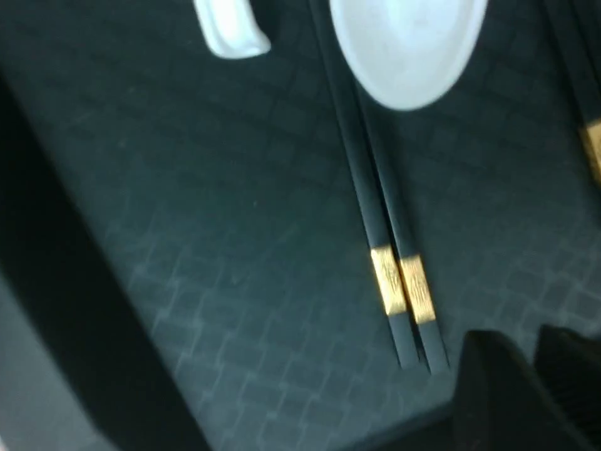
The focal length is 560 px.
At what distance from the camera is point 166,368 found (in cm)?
17.0

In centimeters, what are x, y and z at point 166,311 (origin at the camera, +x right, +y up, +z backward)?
(-4.0, -2.6, -16.7)

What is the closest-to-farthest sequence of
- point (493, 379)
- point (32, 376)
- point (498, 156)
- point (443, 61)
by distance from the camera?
point (493, 379) < point (443, 61) < point (32, 376) < point (498, 156)

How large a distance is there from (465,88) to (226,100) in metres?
0.07

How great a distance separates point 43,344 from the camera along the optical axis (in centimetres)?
14.1

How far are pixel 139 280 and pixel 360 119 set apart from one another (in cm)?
7.9

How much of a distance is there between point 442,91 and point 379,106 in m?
0.04

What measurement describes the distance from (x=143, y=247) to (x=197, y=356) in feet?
0.12

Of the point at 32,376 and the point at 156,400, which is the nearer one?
the point at 32,376

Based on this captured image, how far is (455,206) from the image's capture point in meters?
0.16

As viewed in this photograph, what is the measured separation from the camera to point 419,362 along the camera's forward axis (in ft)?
0.57

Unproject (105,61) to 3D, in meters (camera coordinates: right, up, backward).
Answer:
(-0.053, 0.044, -0.153)

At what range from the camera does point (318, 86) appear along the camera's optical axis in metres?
0.16

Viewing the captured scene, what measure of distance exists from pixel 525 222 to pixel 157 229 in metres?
0.11

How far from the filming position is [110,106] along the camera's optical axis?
0.16m

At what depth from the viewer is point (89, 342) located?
0.15m

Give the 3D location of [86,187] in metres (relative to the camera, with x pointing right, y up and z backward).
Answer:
(-0.060, 0.011, -0.159)

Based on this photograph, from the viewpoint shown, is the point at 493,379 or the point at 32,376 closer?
the point at 493,379

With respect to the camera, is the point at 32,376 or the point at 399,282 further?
the point at 399,282

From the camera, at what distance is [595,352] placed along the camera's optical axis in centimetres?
10.4

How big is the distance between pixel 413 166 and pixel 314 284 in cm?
4.5

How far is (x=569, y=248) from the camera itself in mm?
168

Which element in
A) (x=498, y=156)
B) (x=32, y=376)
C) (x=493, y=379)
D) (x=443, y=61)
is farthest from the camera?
(x=498, y=156)
